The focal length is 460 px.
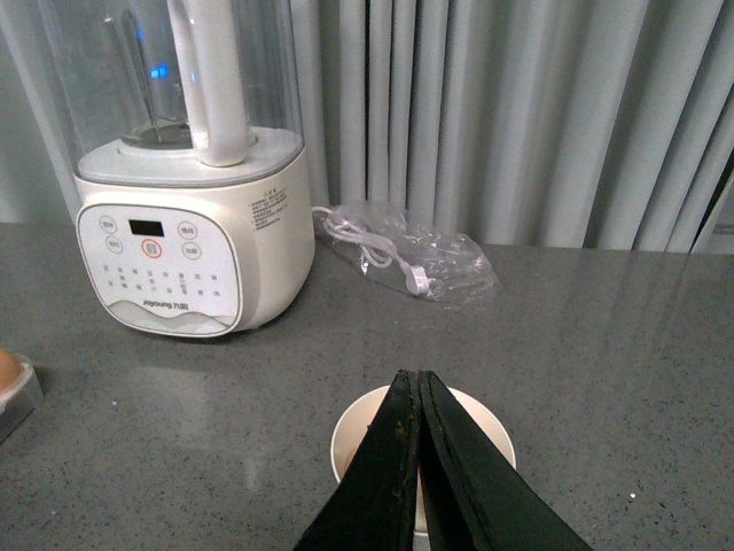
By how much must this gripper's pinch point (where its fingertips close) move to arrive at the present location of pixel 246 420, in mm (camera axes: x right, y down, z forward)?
(-108, 92, 274)

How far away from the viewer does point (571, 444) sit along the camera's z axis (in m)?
0.358

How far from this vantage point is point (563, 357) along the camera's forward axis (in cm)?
44.8

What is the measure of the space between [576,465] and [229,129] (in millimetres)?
375

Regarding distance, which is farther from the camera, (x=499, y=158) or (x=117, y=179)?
(x=499, y=158)

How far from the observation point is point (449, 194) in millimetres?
634

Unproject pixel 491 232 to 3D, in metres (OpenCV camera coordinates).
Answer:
(0.183, -0.073, 0.678)

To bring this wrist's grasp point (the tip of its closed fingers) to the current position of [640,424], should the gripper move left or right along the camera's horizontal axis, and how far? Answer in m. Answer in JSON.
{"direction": "right", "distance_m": 0.219}

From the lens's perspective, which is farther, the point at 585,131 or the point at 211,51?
the point at 585,131

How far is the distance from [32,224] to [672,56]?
3.036 feet

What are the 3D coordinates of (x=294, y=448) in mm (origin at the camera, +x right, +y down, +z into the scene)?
(-57, 128, 351)

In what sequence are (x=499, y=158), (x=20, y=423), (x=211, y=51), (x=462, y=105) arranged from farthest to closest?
(x=499, y=158)
(x=462, y=105)
(x=20, y=423)
(x=211, y=51)

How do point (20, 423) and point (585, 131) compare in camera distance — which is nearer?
point (20, 423)

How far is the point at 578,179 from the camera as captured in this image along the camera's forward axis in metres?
0.615

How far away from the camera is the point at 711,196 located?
61.1 centimetres

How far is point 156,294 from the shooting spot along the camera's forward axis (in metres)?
0.412

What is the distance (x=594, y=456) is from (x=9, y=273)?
697mm

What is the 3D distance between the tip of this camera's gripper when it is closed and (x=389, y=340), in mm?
368

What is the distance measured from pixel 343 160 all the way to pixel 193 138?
268mm

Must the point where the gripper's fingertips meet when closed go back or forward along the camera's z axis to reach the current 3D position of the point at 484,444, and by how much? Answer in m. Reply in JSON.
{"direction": "back", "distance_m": 0.025}

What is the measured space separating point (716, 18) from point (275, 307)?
560mm

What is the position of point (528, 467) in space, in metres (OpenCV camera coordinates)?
(0.120, 0.139, 0.339)

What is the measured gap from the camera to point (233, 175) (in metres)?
0.369

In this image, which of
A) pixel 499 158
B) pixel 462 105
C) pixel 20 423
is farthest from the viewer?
pixel 499 158

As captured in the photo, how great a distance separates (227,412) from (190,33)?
29.6cm

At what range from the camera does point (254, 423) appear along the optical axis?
37.3cm

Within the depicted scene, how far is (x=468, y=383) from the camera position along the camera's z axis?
414 mm
